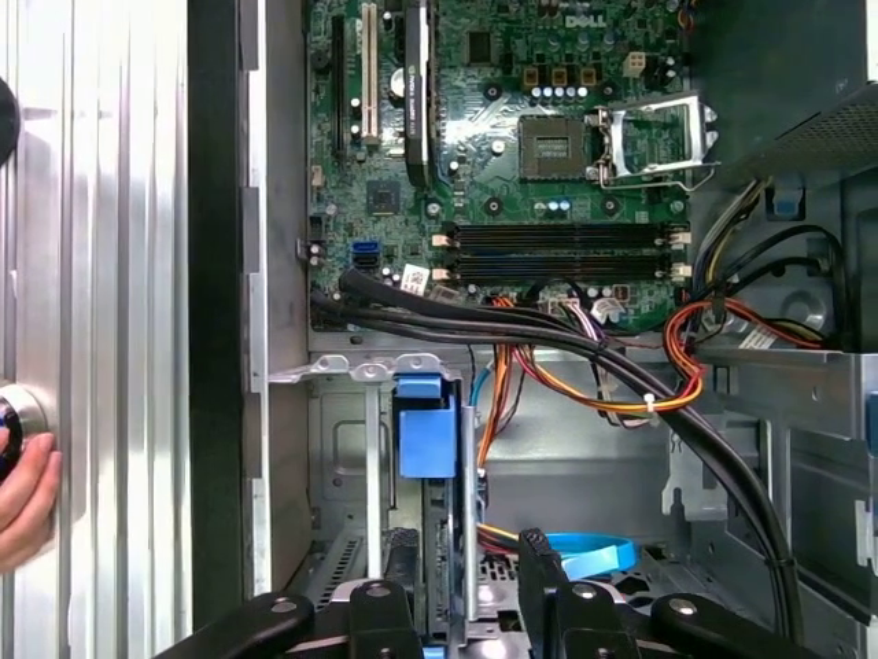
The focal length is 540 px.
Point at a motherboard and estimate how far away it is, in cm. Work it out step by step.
Location: (468, 184)
Endpoints: (311, 164), (661, 166)
Apparent size = sqrt((661 - 311)^2 + (166 - 164)^2) = 350 px
True size ≈ 22.2 cm
Distance = focal length * true size / apparent size = 540 * 22.2 / 350 = 34.3 cm
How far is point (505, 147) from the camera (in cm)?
35.1
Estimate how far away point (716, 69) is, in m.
0.321
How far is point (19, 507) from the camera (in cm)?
34.2
